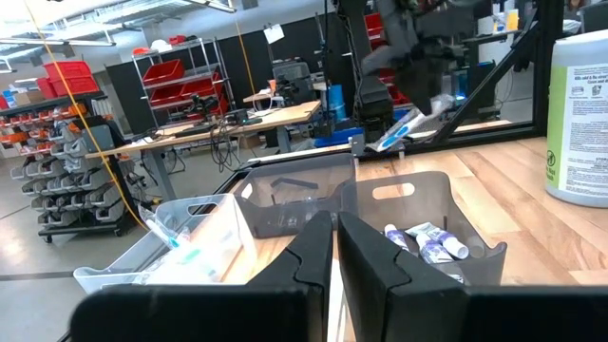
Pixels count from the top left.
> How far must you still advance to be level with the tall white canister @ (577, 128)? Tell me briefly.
I'd say 11.2 inches.
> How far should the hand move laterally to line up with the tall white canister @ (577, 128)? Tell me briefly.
13.0 inches right.
